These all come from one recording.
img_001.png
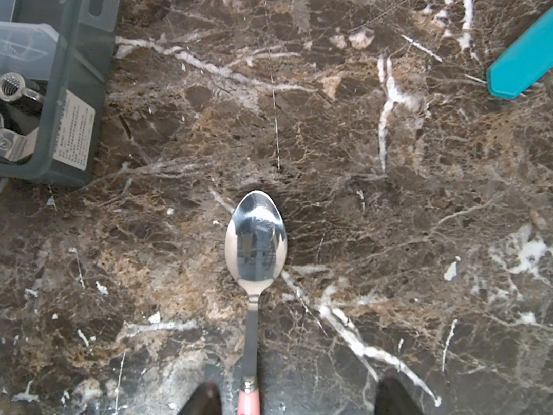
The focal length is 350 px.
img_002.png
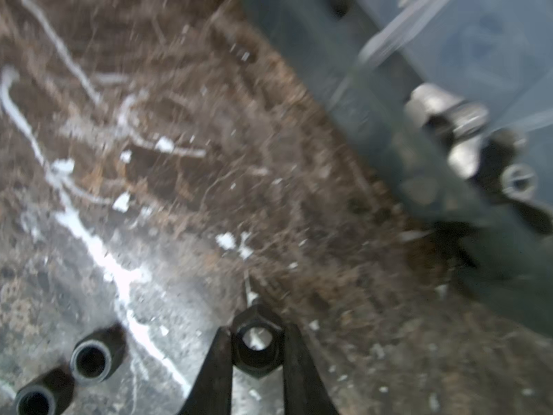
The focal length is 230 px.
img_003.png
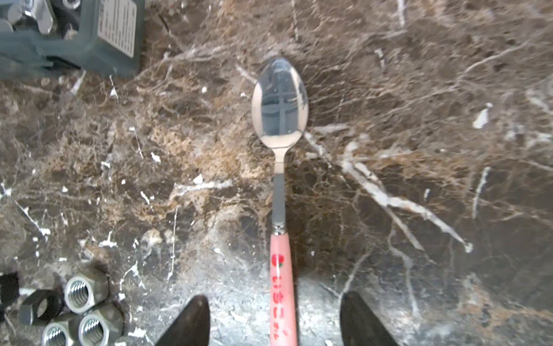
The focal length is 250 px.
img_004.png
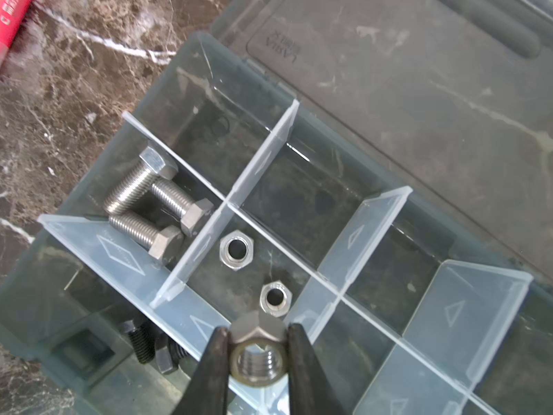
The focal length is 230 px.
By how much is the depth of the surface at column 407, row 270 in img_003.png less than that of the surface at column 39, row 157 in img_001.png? 3.0 centimeters
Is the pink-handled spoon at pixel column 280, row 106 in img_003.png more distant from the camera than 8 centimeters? yes
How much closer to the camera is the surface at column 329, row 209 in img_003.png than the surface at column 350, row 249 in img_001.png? 5.0 centimeters
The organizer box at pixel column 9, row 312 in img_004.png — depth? ~12.3 centimeters
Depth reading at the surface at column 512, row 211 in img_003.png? ~13.5 centimeters
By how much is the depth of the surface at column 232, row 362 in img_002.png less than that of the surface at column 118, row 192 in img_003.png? 9.6 centimeters
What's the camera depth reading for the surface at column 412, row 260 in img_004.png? ~17.9 centimeters
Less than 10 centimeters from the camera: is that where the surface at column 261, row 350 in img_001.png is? no
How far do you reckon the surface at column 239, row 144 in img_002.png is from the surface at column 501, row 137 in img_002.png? ~14.2 centimeters
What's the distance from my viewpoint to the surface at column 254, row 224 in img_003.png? ~16.2 centimeters
